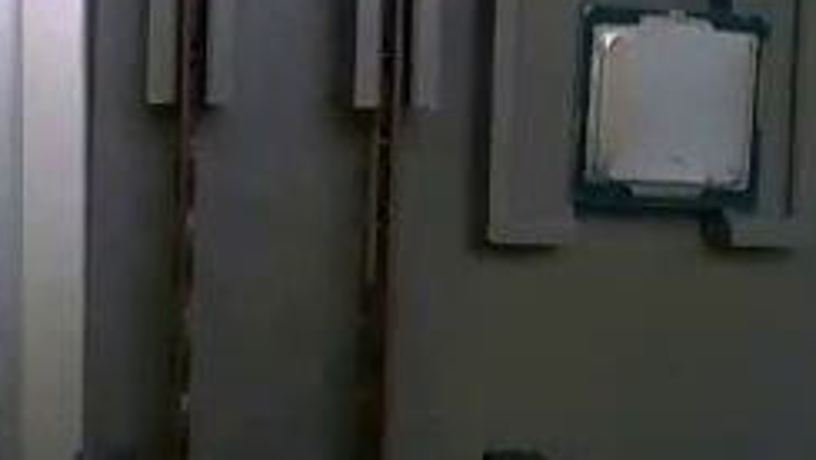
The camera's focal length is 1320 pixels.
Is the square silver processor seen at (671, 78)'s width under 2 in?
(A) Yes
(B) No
A
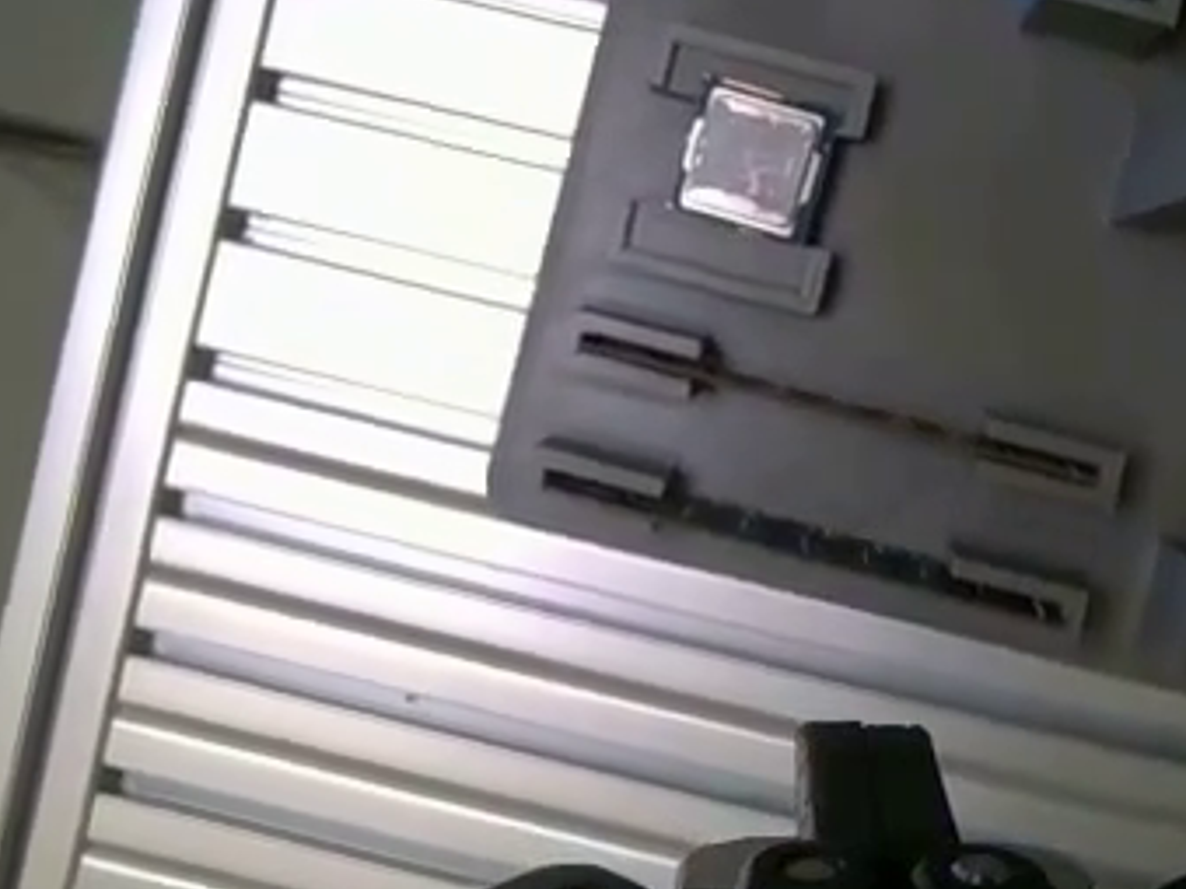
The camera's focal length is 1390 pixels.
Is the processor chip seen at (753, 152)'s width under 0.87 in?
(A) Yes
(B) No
B
